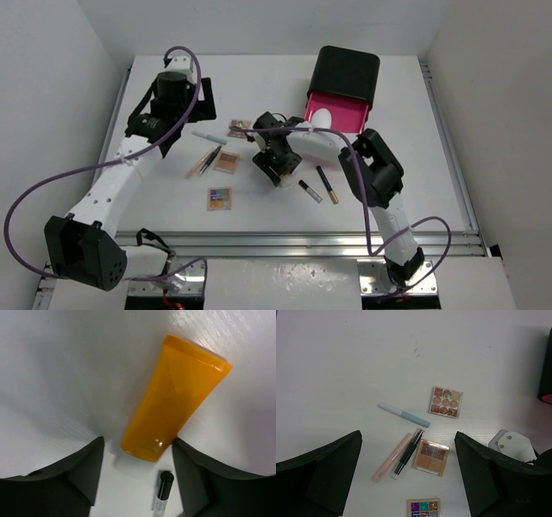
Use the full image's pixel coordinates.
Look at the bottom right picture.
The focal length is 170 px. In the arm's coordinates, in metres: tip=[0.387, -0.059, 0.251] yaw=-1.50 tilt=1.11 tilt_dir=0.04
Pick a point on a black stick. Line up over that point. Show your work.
Black stick: pixel (406, 454)
Where the gripper would land: (405, 446)
Gap right in the picture ≈ 0.003 m
Gap up in the picture ≈ -0.017 m
Picture right, in the arm's axes = (cos(yaw), sin(yaw)) = (cos(-1.50), sin(-1.50)) = (0.071, -0.997)
Picture up, in the arm's axes = (-sin(yaw), cos(yaw)) = (0.997, 0.071)
Move = gap right * picture right + gap up * picture up = 0.003 * (0.071, -0.997) + (-0.017) * (0.997, 0.071) = (-0.017, -0.004) m
Target = tip + move = (0.387, -0.059) + (-0.017, -0.004) = (0.370, -0.063) m
Distance to move = sqrt((-0.017)^2 + (-0.004)^2) = 0.017 m
Already lined up (within 0.02 m)? 0.017 < 0.02, so yes
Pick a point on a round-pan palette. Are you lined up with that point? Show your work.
Round-pan palette: pixel (446, 402)
Where the gripper would land: (405, 446)
Gap right in the picture ≈ 0.094 m
Gap up in the picture ≈ 0.100 m
Picture right, in the arm's axes = (cos(yaw), sin(yaw)) = (cos(-1.50), sin(-1.50)) = (0.071, -0.997)
Picture up, in the arm's axes = (-sin(yaw), cos(yaw)) = (0.997, 0.071)
Move = gap right * picture right + gap up * picture up = 0.094 * (0.071, -0.997) + 0.100 * (0.997, 0.071) = (0.106, -0.087) m
Target = tip + move = (0.387, -0.059) + (0.106, -0.087) = (0.493, -0.146) m
Distance to move = sqrt(0.106^2 + (-0.087)^2) = 0.137 m
Lined up (within 0.02 m)? 0.137 >= 0.02, so no
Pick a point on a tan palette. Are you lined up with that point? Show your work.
Tan palette: pixel (431, 457)
Where the gripper would land: (405, 446)
Gap right in the picture ≈ 0.058 m
Gap up in the picture ≈ -0.025 m
Picture right, in the arm's axes = (cos(yaw), sin(yaw)) = (cos(-1.50), sin(-1.50)) = (0.071, -0.997)
Picture up, in the arm's axes = (-sin(yaw), cos(yaw)) = (0.997, 0.071)
Move = gap right * picture right + gap up * picture up = 0.058 * (0.071, -0.997) + (-0.025) * (0.997, 0.071) = (-0.021, -0.060) m
Target = tip + move = (0.387, -0.059) + (-0.021, -0.060) = (0.366, -0.119) m
Distance to move = sqrt((-0.021)^2 + (-0.060)^2) = 0.064 m
Lined up (within 0.02 m)? 0.064 >= 0.02, so no
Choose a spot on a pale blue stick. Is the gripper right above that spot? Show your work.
Pale blue stick: pixel (404, 415)
Where the gripper would land: (405, 446)
Gap right in the picture ≈ -0.004 m
Gap up in the picture ≈ 0.069 m
Picture right, in the arm's axes = (cos(yaw), sin(yaw)) = (cos(-1.50), sin(-1.50)) = (0.071, -0.997)
Picture up, in the arm's axes = (-sin(yaw), cos(yaw)) = (0.997, 0.071)
Move = gap right * picture right + gap up * picture up = -0.004 * (0.071, -0.997) + 0.069 * (0.997, 0.071) = (0.069, 0.009) m
Target = tip + move = (0.387, -0.059) + (0.069, 0.009) = (0.456, -0.050) m
Distance to move = sqrt(0.069^2 + 0.009^2) = 0.070 m
Lined up (within 0.02 m)? 0.070 >= 0.02, so no
